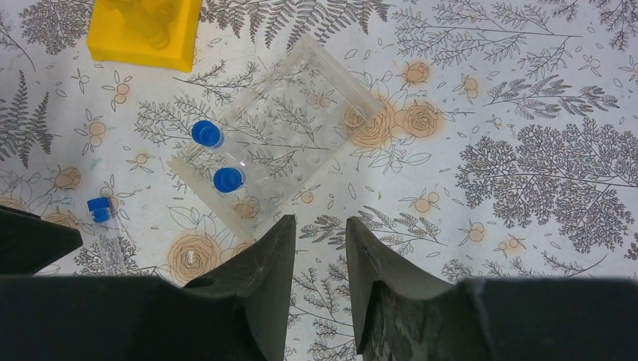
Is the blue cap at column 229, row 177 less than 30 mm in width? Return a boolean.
True

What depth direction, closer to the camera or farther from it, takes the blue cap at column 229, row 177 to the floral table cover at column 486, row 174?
farther

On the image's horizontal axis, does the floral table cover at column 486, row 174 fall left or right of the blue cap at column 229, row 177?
right

